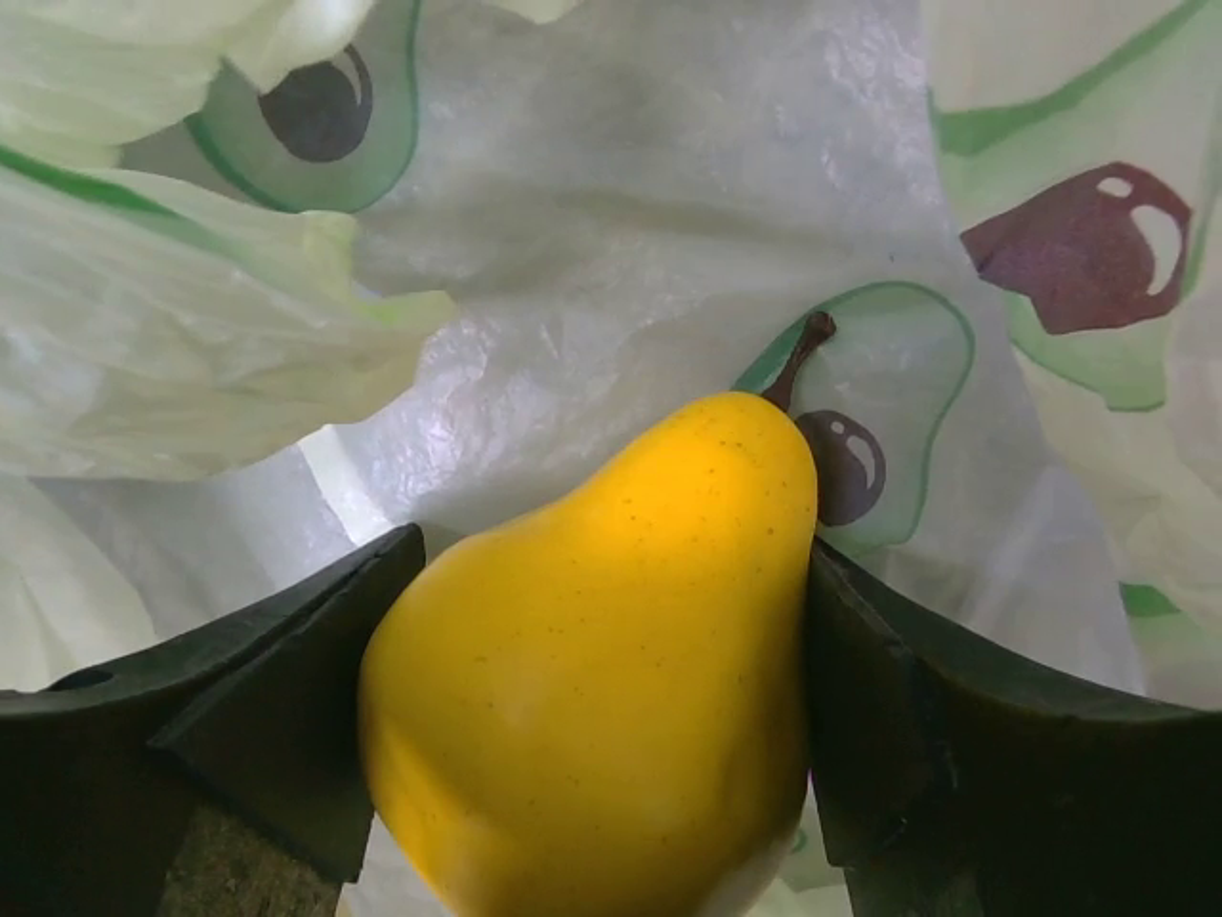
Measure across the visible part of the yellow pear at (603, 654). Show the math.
Real size ≈ 6.6 cm
Opposite edges: (365, 654), (800, 654)
Size in pixels = 800 - 365 = 435 px
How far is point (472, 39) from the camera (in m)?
0.131
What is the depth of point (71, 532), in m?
0.172
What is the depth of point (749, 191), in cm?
13.3
